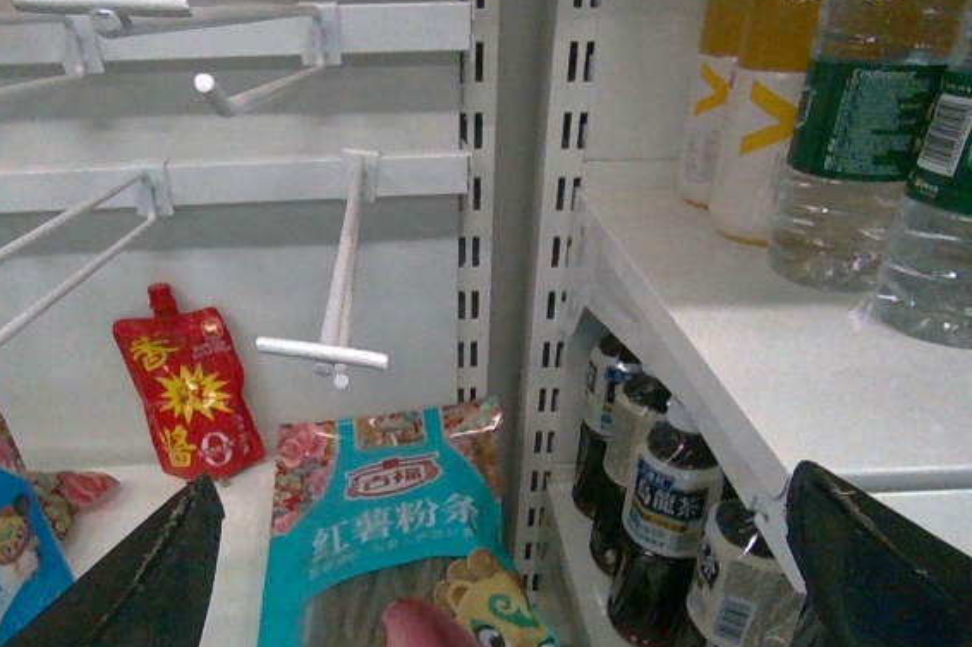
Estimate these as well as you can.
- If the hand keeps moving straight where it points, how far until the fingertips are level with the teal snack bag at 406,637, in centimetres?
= 19.1
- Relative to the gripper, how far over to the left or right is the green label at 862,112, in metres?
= 0.195 to the right
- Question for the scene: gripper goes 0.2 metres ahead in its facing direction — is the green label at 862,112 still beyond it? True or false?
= True.
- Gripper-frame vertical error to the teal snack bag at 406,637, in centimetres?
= 28.5 down
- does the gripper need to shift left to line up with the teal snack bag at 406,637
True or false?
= True.
